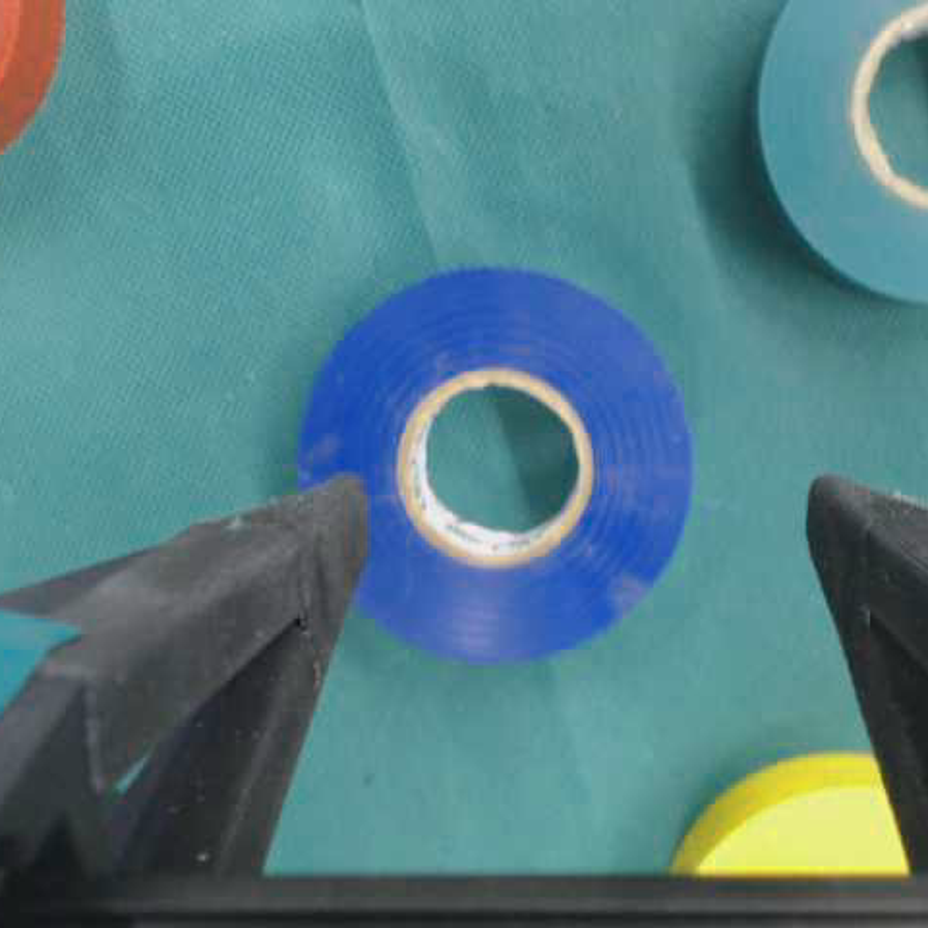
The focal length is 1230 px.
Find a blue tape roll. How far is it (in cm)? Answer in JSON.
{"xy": [528, 327], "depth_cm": 23.0}
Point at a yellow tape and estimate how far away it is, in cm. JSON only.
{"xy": [812, 816], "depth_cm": 23.9}
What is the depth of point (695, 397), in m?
0.249
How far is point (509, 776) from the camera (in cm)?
25.8
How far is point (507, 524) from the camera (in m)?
0.252
